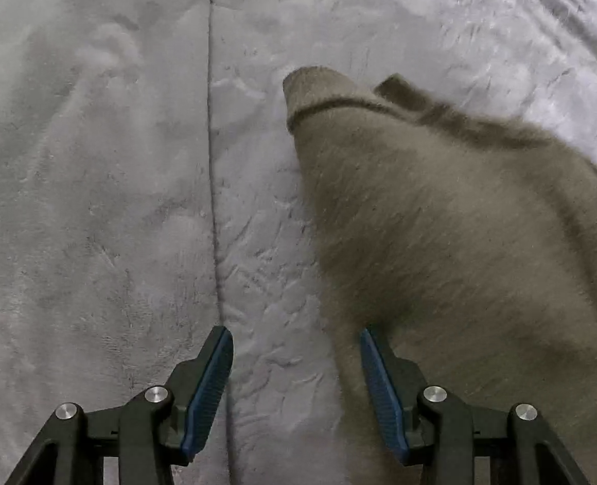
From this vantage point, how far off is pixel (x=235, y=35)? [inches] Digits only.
7.0
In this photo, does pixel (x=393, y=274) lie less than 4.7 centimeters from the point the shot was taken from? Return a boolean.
false
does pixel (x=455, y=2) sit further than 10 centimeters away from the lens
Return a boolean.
true
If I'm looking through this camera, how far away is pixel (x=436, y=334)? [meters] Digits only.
0.105
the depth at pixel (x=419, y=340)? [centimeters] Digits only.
10.7
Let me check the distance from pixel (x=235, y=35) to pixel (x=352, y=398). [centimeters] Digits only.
22.2
